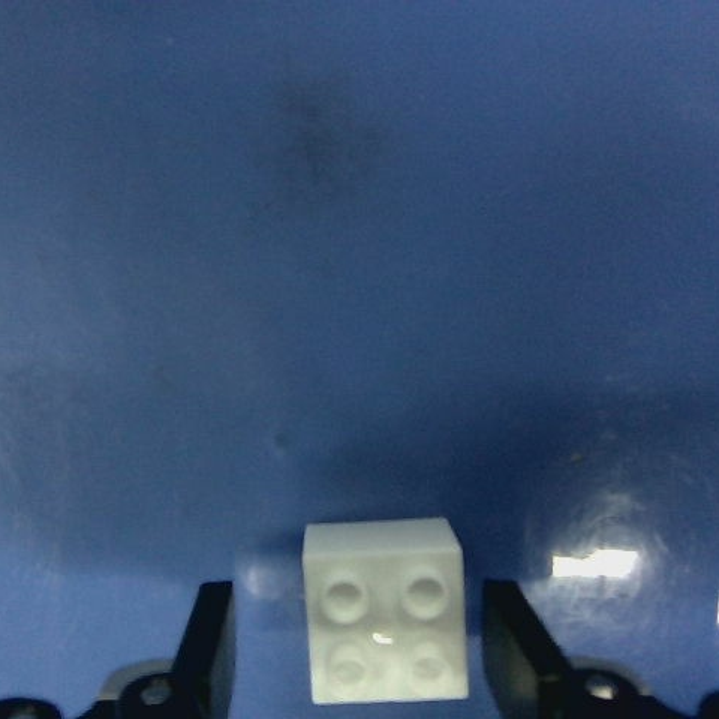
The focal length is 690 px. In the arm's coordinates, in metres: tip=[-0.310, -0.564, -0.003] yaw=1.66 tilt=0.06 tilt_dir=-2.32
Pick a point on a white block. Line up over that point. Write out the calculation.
White block: pixel (382, 629)
Where the gripper would land: (364, 611)
Gap right in the image ≈ 0.003 m
Gap up in the image ≈ 0.005 m, ignoring height (the point only appears below the landing spot because of the viewpoint)
Image right, in the arm's axes = (cos(yaw), sin(yaw)) = (cos(1.66), sin(1.66)) = (-0.089, 0.996)
Image up, in the arm's axes = (-sin(yaw), cos(yaw)) = (-0.996, -0.089)
Move = gap right · image right + gap up · image up = 0.003 · (-0.089, 0.996) + 0.005 · (-0.996, -0.089) = (-0.005, 0.003) m
Goal = tip + move = (-0.310, -0.564) + (-0.005, 0.003) = (-0.315, -0.561) m
Length of the move = √((-0.005)² + 0.003²) = 0.006 m
Lined up already (within 0.02 m)? 0.006 < 0.02, so yes
